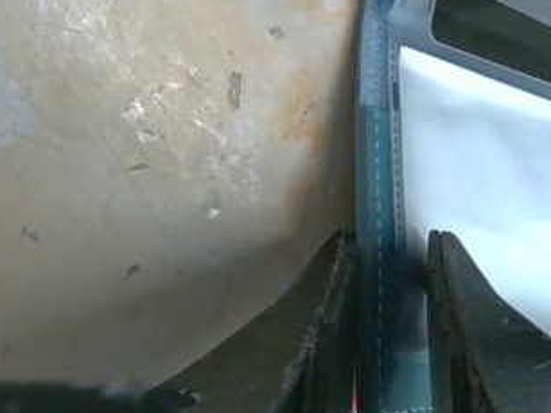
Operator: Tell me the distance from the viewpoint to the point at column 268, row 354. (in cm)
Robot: 9.0 cm
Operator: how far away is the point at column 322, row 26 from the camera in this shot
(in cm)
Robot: 14.5 cm
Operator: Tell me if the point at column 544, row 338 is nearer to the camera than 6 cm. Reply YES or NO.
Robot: NO
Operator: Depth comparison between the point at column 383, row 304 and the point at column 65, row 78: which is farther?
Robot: the point at column 383, row 304
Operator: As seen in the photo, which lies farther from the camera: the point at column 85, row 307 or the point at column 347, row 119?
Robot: the point at column 347, row 119
